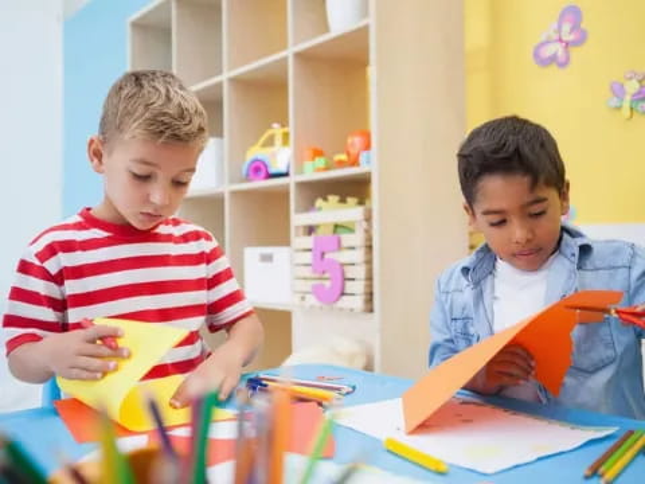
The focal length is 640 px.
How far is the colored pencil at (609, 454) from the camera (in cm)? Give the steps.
Edges: (584, 477), (632, 430)
Physical span parallel to the image plane ≈ 5.2 cm
Span in the image = √((632 - 584)² + (477 - 430)²) = 67 px
Distance = focal length · physical span / span in the image = 640 · 5.2 / 67 = 49.7 cm
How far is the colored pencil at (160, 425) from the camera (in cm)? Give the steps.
Edges: (150, 397), (175, 461)
Physical span parallel to the image plane ≈ 2.4 cm
Span in the image = √((175 - 150)² + (461 - 397)²) = 69 px
Distance = focal length · physical span / span in the image = 640 · 2.4 / 69 = 22.3 cm
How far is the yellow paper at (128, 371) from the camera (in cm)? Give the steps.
Edges: (56, 378), (183, 378)
Physical span parallel to the image plane ≈ 12.7 cm
Span in the image = 183 - 56 = 127 px
Distance = focal length · physical span / span in the image = 640 · 12.7 / 127 = 64.0 cm
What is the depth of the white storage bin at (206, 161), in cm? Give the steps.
Edges: (221, 137), (203, 190)
Physical span parallel to the image plane ≈ 19.2 cm
Span in the image = √((221 - 203)² + (190 - 137)²) = 56 px
Distance = focal length · physical span / span in the image = 640 · 19.2 / 56 = 219.4 cm
